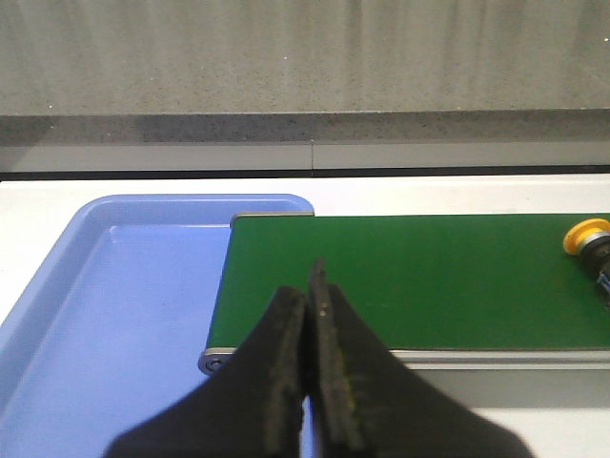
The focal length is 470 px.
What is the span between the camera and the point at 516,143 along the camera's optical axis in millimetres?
596

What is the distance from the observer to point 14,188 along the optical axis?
61.4 cm

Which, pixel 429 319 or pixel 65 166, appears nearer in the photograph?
pixel 429 319

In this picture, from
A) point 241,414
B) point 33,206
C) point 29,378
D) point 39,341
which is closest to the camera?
point 241,414

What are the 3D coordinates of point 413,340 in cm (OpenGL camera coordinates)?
(7.5, -9.3, -32.9)

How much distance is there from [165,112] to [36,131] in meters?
0.165

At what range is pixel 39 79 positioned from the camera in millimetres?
661

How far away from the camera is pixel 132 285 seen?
46.7cm

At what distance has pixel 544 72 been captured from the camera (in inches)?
25.50

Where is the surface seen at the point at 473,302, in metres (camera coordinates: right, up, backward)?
(0.126, -0.072, -0.354)

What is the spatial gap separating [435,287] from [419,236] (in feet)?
0.205

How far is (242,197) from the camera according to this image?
537mm

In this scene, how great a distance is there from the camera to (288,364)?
0.083 meters

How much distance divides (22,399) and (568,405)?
0.423 metres

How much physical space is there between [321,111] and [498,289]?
0.995ft

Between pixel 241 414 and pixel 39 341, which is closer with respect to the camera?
pixel 241 414

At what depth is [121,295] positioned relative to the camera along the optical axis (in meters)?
0.456
